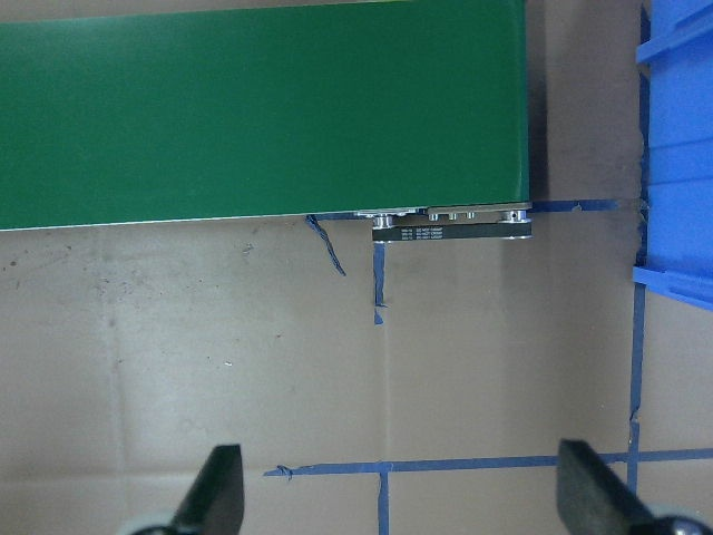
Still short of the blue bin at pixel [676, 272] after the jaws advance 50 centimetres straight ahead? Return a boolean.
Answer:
False
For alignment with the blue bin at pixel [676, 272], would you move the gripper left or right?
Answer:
Right.
